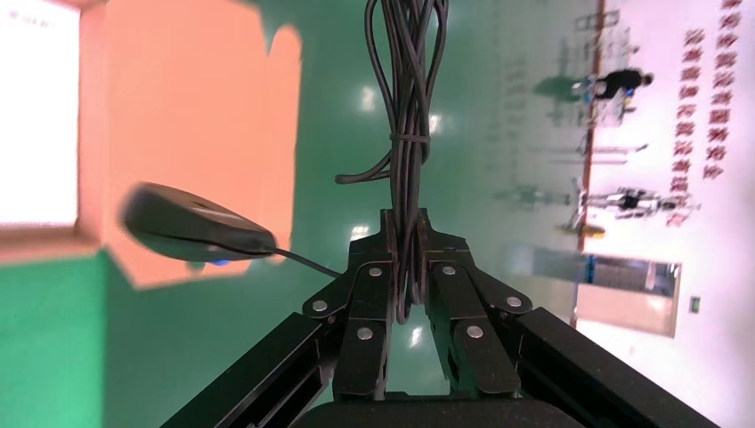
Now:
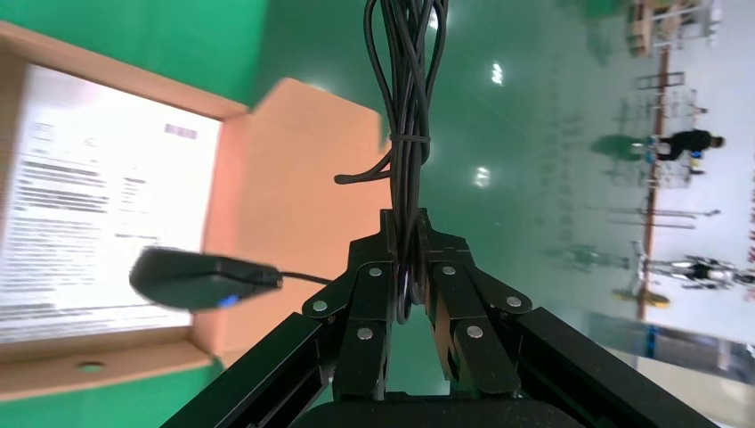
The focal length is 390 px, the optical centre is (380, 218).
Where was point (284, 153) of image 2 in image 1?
[158, 51]
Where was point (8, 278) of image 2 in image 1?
out of view
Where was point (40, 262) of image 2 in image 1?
out of view
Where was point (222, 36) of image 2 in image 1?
out of view
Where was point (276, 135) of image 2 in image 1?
[146, 31]
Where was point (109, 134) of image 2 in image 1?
out of view
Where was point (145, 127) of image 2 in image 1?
out of view
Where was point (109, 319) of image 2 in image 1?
out of view
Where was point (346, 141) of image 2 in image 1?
[231, 45]
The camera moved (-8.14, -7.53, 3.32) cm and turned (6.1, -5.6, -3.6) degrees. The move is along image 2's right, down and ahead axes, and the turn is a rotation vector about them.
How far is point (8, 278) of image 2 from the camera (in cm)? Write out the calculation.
Same point in image 1: out of view, so can't triangulate
Depth by eye ≈ 27.3 cm
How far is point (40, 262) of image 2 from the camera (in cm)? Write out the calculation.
Same point in image 1: out of view, so can't triangulate
Depth by eye ≈ 28.6 cm
